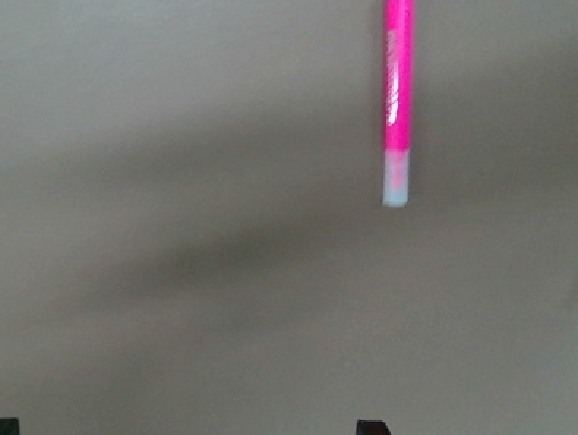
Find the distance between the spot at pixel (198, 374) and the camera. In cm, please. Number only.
39.6
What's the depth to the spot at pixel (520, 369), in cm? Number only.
44.6
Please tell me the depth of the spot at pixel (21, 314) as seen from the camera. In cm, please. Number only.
35.8
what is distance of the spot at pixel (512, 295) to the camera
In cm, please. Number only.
42.3
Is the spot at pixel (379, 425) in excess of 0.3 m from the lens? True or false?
False
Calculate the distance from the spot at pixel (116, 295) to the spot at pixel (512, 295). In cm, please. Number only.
27.9
